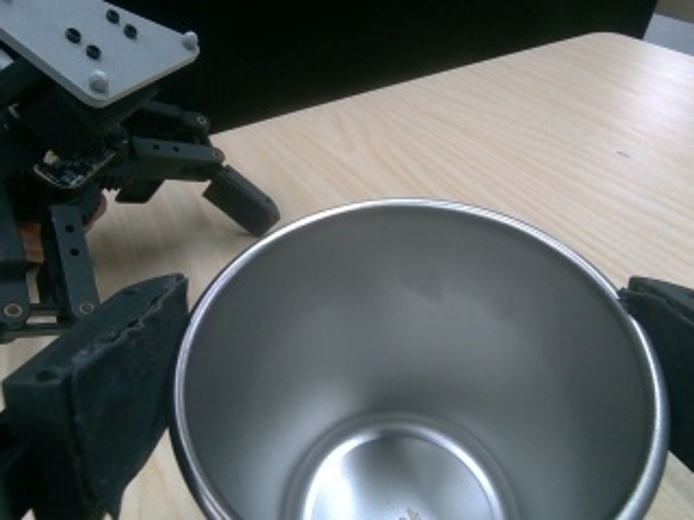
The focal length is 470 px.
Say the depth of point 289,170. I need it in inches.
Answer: about 12.6 inches
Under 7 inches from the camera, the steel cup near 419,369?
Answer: yep
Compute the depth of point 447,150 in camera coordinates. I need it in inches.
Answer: about 12.9 inches
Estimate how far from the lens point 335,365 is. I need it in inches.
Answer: about 4.4 inches
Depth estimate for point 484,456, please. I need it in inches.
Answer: about 4.2 inches
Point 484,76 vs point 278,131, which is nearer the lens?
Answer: point 278,131
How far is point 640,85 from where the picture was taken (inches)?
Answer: about 15.4 inches
